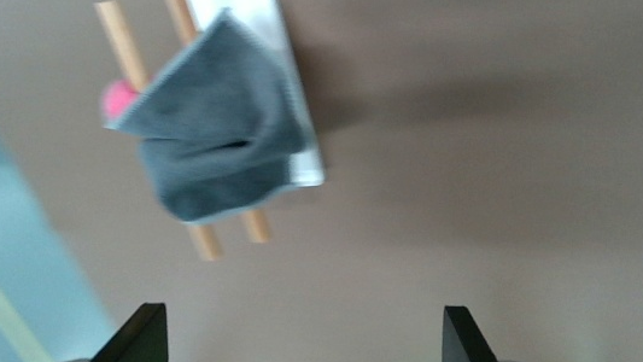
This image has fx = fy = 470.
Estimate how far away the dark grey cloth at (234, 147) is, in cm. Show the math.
Actual size ~ 13.3 cm
Endpoints: (162, 73), (276, 190)
Size in the image = sqrt((276 - 162)**2 + (190 - 73)**2) = 163 px
Distance = focal length * actual size / size in the image = 470 * 13.3 / 163 = 38.3 cm
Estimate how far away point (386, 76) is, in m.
0.429
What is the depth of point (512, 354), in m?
0.549
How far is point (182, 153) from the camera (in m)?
0.359
